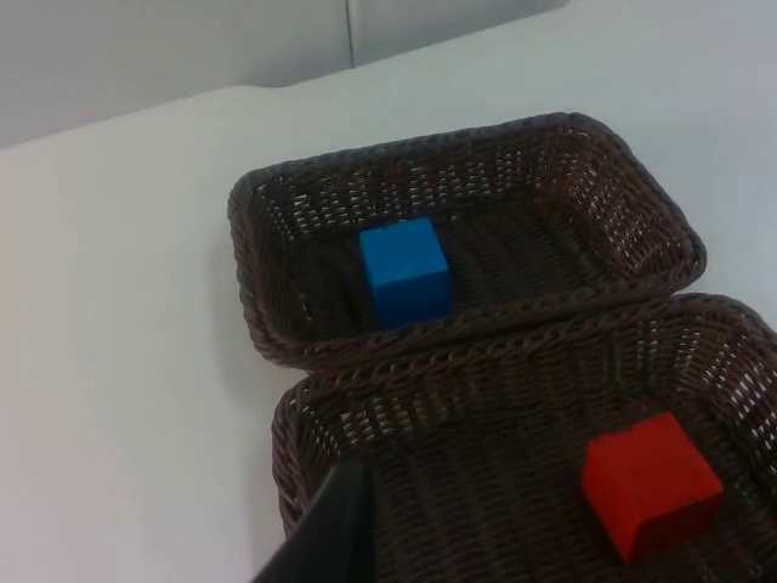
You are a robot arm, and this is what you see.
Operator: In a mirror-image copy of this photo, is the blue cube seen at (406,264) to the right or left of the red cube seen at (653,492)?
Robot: right
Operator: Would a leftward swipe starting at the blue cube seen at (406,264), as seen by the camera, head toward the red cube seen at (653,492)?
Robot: no
